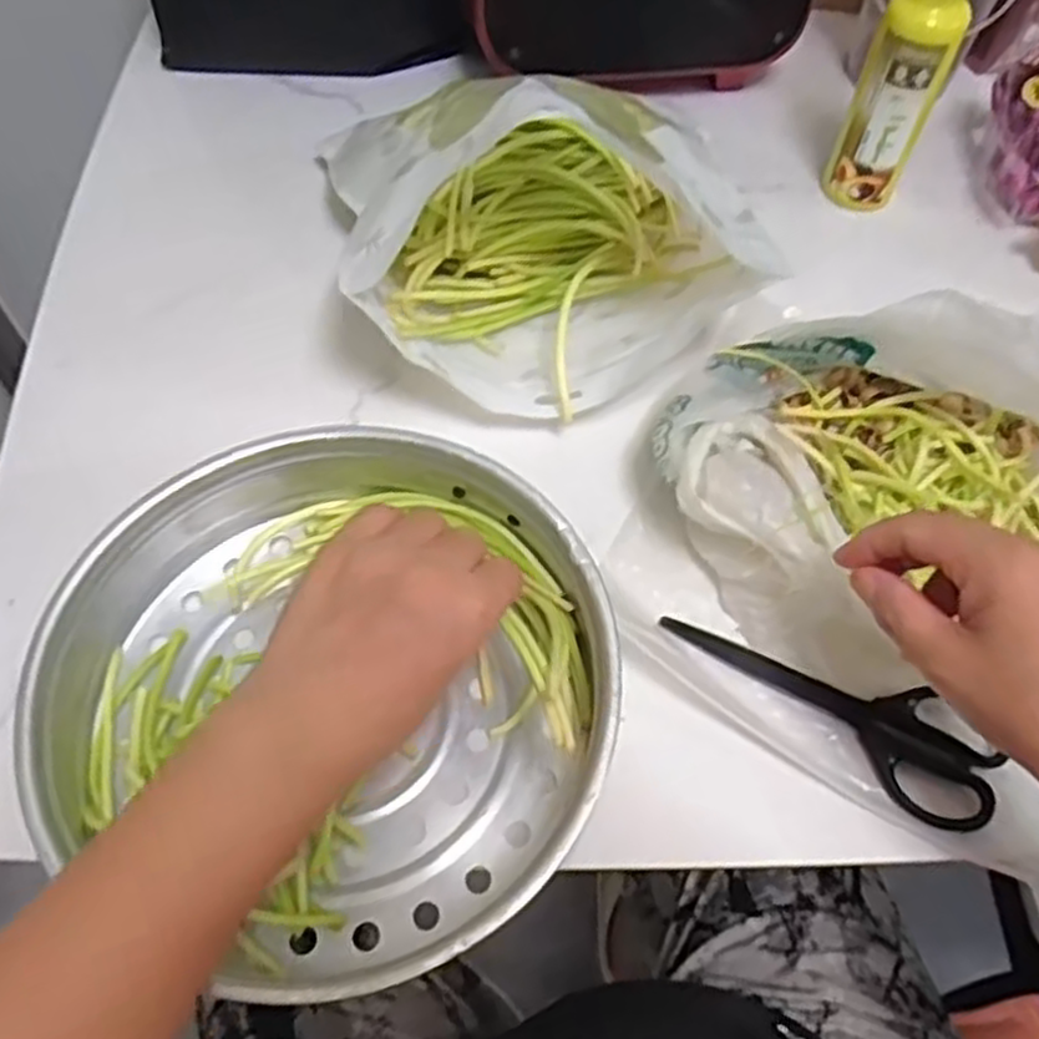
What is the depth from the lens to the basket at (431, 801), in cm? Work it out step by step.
Edges: (15, 713), (619, 713)
Physical size parallel to the image plane ≈ 28.7 cm
Size in the image = 619 - 15 = 604 px
Focal length ≈ 880 px
Distance = focal length × physical size / size in the image = 880 × 28.7 / 604 = 41.8 cm
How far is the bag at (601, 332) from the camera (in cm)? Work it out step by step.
Edges: (340, 264), (788, 267)
Physical size parallel to the image plane ≈ 26.9 cm
Size in the image = √((788 - 340)² + (267 - 264)²) = 448 px
Distance = focal length × physical size / size in the image = 880 × 26.9 / 448 = 52.8 cm
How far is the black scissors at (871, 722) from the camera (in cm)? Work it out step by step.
Edges: (669, 617), (955, 832)
Physical size parallel to the image plane ≈ 18.0 cm
Size in the image = √((955 - 669)² + (832 - 617)²) = 358 px
Distance = focal length × physical size / size in the image = 880 × 18.0 / 358 = 44.2 cm
